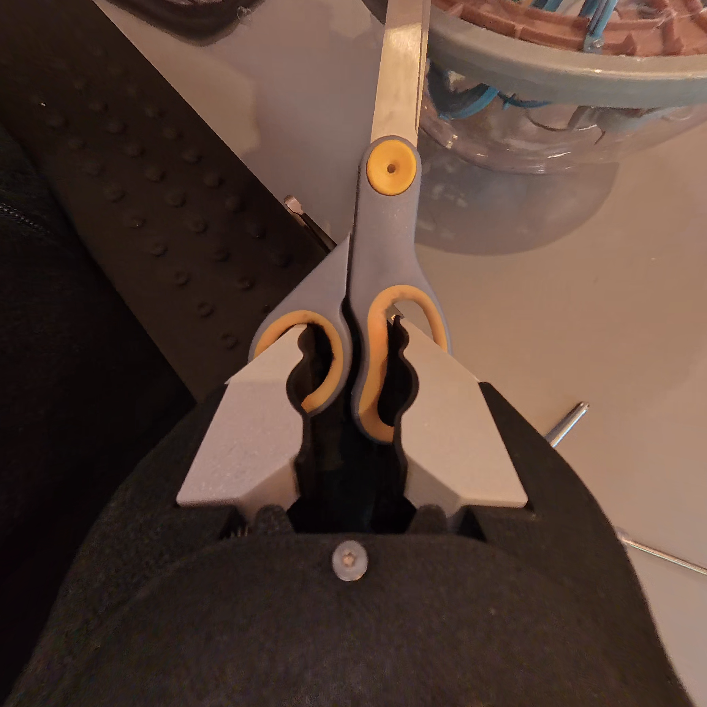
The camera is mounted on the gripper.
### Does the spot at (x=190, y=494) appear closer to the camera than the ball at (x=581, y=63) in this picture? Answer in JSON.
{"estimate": true}

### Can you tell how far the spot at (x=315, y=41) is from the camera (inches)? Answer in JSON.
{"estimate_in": 9.2}

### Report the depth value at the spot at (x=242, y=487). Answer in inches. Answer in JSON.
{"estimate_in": 2.5}

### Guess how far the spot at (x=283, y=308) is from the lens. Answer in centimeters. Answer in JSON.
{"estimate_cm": 11.8}

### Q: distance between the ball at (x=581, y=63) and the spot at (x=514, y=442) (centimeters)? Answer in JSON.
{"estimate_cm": 11.2}

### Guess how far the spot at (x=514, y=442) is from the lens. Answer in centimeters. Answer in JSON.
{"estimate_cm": 7.5}

